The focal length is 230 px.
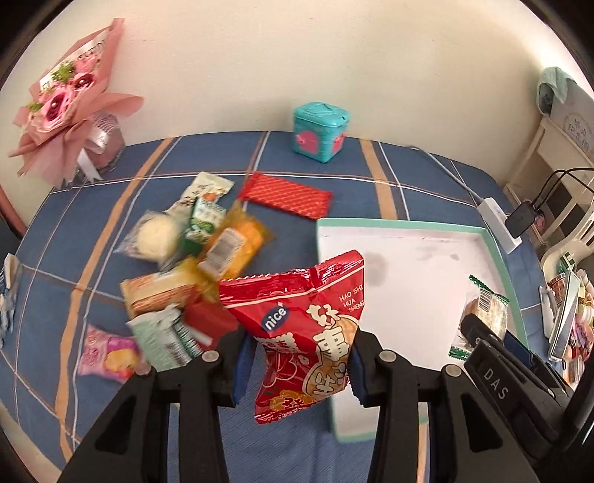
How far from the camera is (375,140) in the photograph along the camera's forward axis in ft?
1.414

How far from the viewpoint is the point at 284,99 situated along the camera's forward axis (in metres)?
0.369

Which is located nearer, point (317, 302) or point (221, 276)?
point (317, 302)

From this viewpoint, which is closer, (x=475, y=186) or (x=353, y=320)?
(x=353, y=320)

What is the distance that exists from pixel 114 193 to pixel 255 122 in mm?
317

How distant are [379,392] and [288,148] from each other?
40.8cm

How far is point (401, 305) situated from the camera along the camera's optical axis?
235 millimetres

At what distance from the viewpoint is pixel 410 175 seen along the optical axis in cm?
36.6

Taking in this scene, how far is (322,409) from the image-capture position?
0.581ft

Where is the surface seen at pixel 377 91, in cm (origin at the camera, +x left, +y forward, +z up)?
(-15.8, 34.0, 32.0)

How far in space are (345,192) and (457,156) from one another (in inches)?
15.12

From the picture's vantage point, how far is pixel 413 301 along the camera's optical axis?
238mm

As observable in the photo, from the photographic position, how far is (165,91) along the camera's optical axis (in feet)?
1.064

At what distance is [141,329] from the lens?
6.22 inches

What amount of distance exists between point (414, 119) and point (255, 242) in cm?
43.0

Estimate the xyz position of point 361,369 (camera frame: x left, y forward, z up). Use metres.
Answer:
(-0.024, 0.073, -0.041)

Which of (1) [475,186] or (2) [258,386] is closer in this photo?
(2) [258,386]
